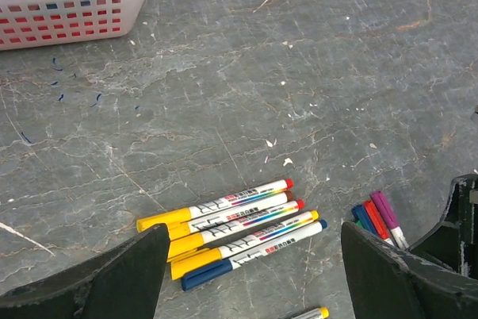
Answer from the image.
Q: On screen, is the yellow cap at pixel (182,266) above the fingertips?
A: no
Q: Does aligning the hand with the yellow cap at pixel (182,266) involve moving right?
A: no
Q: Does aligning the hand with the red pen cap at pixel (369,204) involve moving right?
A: yes
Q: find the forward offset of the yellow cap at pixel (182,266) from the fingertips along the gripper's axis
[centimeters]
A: 2.7 cm
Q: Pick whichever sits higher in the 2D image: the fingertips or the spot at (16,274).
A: the fingertips
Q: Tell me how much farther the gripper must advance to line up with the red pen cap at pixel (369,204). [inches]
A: 4.2 in
